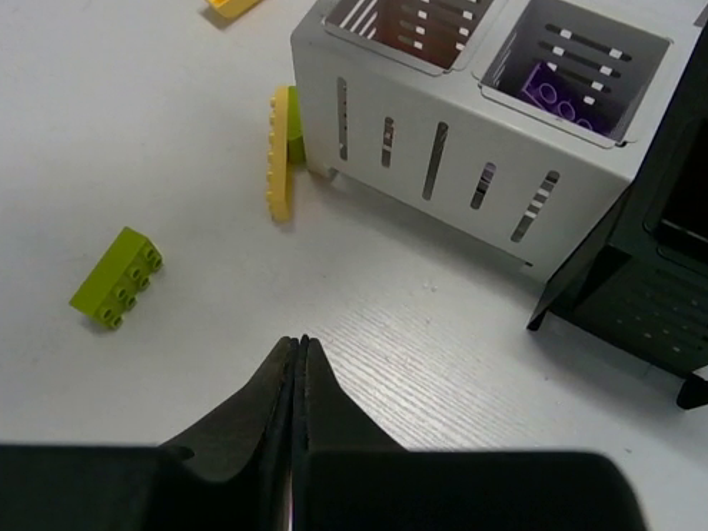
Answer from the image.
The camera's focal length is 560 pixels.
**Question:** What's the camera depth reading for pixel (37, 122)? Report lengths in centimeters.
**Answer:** 44.4 centimetres

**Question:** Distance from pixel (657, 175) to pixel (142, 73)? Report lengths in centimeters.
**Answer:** 38.9 centimetres

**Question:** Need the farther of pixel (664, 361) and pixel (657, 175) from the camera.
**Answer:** Pixel (664, 361)

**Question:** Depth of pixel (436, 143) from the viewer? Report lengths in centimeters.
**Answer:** 31.8 centimetres

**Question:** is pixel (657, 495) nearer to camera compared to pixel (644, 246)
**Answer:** Nope

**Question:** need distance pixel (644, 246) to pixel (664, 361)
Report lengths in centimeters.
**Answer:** 13.2 centimetres

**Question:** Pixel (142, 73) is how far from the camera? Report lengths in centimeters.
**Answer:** 46.1 centimetres

